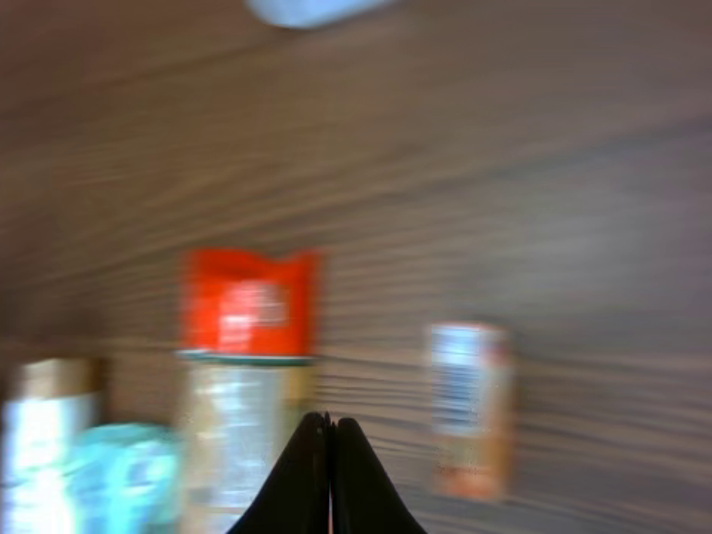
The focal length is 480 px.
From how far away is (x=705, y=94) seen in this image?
9.33 inches

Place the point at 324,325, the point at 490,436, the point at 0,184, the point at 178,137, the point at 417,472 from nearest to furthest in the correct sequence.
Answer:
the point at 490,436 < the point at 417,472 < the point at 324,325 < the point at 178,137 < the point at 0,184

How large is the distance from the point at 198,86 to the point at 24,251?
204 millimetres

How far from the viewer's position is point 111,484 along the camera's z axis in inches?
11.44

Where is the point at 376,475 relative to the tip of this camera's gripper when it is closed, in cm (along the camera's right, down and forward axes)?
(0.8, -0.5, -2.7)

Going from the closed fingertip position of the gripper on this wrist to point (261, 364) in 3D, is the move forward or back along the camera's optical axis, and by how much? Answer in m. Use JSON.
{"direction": "forward", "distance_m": 0.166}

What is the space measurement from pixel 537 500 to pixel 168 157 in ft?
1.04

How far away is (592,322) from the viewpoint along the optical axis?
24.0cm

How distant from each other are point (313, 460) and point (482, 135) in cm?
23.5

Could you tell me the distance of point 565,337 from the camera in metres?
0.24

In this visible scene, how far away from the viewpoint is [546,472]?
0.24 m

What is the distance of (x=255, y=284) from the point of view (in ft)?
0.87

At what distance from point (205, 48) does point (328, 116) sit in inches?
4.78

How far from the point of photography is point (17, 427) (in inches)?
11.80

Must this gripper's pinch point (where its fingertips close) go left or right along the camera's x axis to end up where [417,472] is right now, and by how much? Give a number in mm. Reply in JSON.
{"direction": "right", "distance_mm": 38}

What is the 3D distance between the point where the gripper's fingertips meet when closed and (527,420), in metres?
0.18

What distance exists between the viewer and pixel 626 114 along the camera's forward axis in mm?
247

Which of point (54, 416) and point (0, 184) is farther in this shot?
point (0, 184)

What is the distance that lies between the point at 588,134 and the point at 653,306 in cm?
9.2

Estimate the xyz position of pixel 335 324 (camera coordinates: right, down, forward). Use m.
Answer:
(-0.012, 0.034, 0.284)

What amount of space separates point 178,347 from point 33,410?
0.10 metres

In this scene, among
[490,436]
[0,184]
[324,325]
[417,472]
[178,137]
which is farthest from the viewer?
[0,184]

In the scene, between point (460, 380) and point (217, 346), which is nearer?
point (460, 380)

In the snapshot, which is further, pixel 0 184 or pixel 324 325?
pixel 0 184

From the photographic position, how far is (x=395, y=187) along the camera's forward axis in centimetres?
28.3

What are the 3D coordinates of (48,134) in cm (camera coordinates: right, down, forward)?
(-26.2, -11.3, 39.3)

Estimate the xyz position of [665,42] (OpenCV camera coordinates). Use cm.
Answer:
(15.5, -11.3, 24.6)
